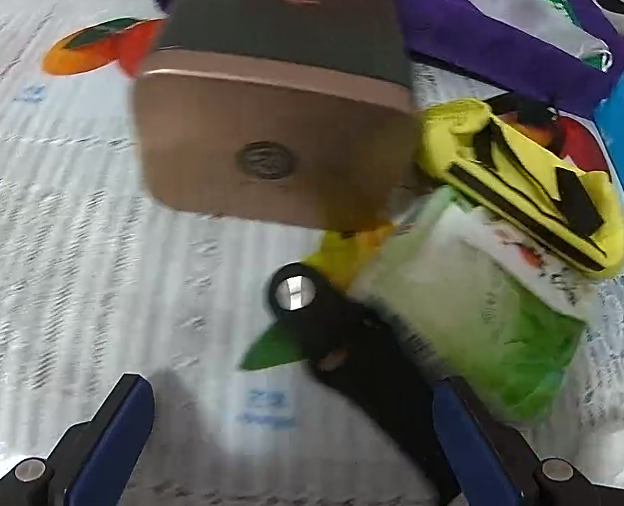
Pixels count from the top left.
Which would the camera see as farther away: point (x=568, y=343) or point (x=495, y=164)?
Point (x=495, y=164)
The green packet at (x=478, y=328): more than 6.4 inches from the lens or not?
No
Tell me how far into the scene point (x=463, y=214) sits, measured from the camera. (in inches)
5.5 inches
